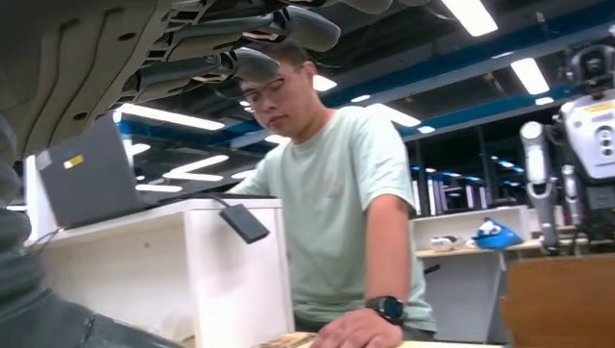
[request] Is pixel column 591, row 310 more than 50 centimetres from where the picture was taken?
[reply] no
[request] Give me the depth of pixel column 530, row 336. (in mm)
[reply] about 255 millimetres
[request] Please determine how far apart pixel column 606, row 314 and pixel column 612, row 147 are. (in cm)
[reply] about 172.7 centimetres
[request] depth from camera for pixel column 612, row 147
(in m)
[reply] about 1.596 metres
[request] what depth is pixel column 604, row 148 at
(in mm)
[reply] about 1611 millimetres
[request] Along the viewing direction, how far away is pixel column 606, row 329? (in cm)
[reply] about 23.1 centimetres
